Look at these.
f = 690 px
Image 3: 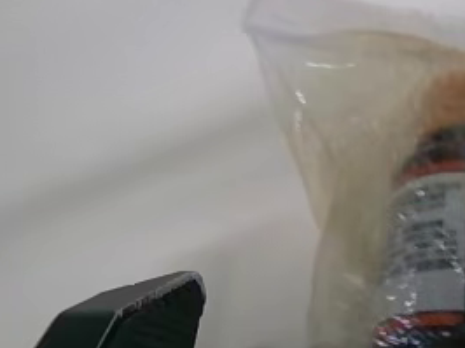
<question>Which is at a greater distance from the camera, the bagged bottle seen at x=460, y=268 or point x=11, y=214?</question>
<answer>point x=11, y=214</answer>
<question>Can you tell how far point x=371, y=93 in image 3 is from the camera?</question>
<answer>5.1 in</answer>
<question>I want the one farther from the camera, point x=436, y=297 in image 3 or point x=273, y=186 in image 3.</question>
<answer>point x=273, y=186 in image 3</answer>
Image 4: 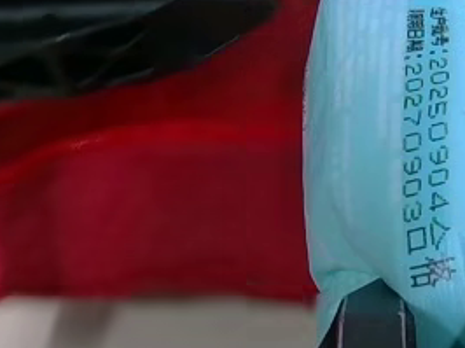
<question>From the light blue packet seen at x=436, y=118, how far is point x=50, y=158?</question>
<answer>4.9 in</answer>
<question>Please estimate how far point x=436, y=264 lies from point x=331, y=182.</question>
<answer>0.8 in</answer>
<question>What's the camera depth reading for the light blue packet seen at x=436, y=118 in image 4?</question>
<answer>3.5 in</answer>
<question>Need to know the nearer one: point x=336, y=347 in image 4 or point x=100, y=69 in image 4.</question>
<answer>point x=336, y=347 in image 4</answer>
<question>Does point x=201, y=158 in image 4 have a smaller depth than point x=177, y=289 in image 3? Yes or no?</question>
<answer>no</answer>
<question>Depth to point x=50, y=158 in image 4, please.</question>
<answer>7.4 in</answer>
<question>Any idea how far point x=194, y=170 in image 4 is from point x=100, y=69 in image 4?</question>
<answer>1.2 in</answer>
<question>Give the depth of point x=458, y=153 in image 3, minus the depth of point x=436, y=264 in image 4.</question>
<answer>1.0 in</answer>
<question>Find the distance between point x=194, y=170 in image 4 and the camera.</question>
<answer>6.5 in</answer>
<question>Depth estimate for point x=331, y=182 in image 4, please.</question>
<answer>3.7 in</answer>
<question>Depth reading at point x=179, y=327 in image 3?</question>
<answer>3.5 in</answer>
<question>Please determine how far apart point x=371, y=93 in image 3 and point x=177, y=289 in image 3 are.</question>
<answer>2.3 in</answer>
